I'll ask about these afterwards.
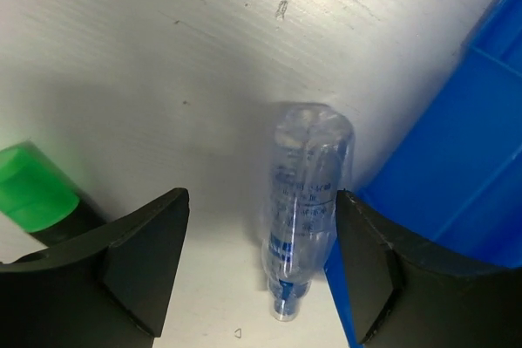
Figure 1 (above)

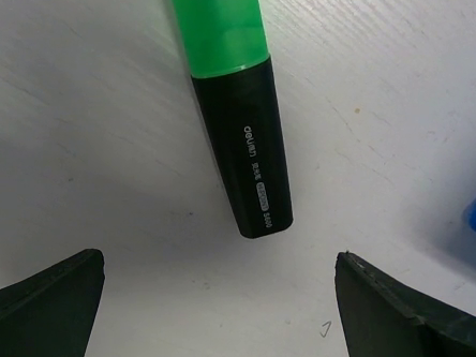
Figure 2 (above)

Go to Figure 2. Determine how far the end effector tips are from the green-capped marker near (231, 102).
5.5 cm
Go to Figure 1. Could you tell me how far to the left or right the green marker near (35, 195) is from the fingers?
left 9.0 cm
